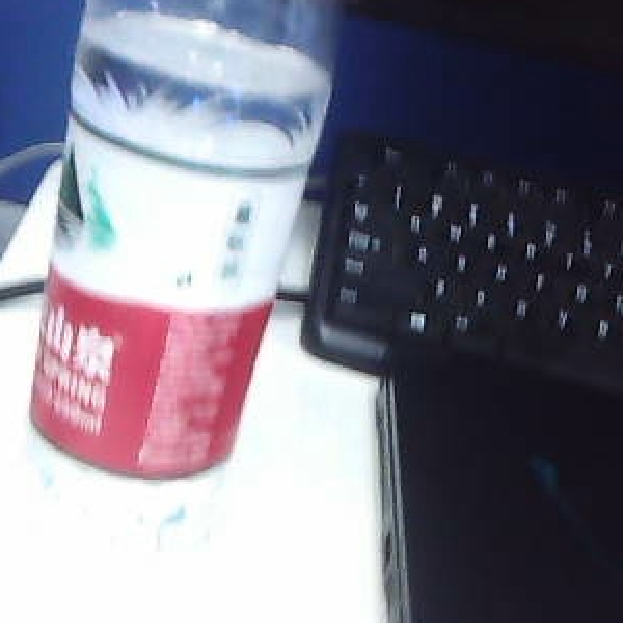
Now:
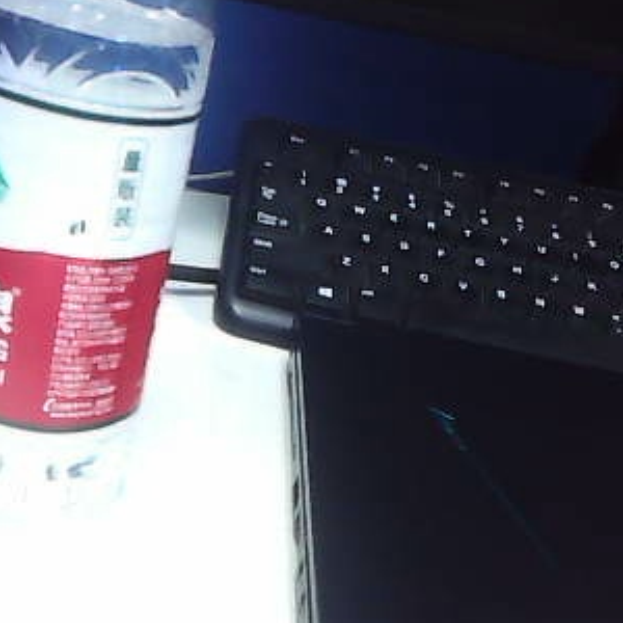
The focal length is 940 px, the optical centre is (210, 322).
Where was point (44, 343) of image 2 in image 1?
[143, 392]
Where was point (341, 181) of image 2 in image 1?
[438, 198]
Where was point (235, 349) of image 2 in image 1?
[324, 383]
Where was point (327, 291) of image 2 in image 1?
[419, 318]
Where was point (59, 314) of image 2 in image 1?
[160, 364]
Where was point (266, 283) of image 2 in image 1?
[357, 306]
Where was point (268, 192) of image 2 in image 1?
[362, 208]
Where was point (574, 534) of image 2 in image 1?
out of view
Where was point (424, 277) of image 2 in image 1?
[523, 306]
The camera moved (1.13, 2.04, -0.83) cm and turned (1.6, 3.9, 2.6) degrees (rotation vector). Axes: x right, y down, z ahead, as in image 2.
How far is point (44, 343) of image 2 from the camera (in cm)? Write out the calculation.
Match in image 1: (143, 392)
Lens distortion: small
Corrected for the turn = (143, 392) rotated by (-1.6, -3.9, -2.6) degrees = (82, 424)
Parallax in y = 424 − 343 = 81 px
Pixels from centre = 424 − 322 = 102 px
Depth = (focal length × move down − pixels from centre × move ahead) ÷ parallax = (940 × 2.04 − 102 × (-0.83)) ÷ 81 = (1917.6 − (-84.66)) ÷ 81 = 2002.26 ÷ 81 = 24.7 cm
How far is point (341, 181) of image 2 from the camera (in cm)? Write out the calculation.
Match in image 1: (438, 198)
Lens distortion: small
Corrected for the turn = (438, 198) rotated by (-1.6, -3.9, -2.6) degrees = (365, 218)
Parallax in y = 218 − 181 = 37 px
Pixels from centre = 218 − 322 = -104 px
Depth = (focal length × move down − pixels from centre × move ahead) ÷ parallax = (940 × 2.04 − (-104) × (-0.83)) ÷ 37 = (1917.6 − 86.32) ÷ 37 = 1831.28 ÷ 37 = 49.5 cm
